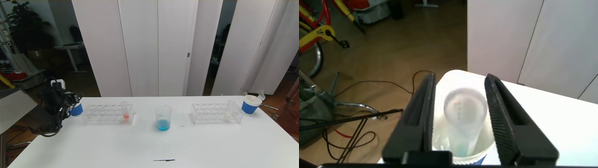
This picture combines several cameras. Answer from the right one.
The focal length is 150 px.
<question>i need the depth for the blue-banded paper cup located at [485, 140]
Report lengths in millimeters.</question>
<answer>Around 137 millimeters.</answer>
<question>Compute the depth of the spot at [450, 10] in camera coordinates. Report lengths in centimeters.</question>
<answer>263.3 centimeters from the camera.</answer>
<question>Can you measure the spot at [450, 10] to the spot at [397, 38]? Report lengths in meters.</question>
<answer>About 1.104 meters.</answer>
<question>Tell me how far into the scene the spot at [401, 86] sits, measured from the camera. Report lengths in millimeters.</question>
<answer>That's 1444 millimeters.</answer>
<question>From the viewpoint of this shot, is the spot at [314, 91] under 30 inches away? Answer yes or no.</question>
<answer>No</answer>
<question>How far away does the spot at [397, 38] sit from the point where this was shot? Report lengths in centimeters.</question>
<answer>214.6 centimeters from the camera.</answer>
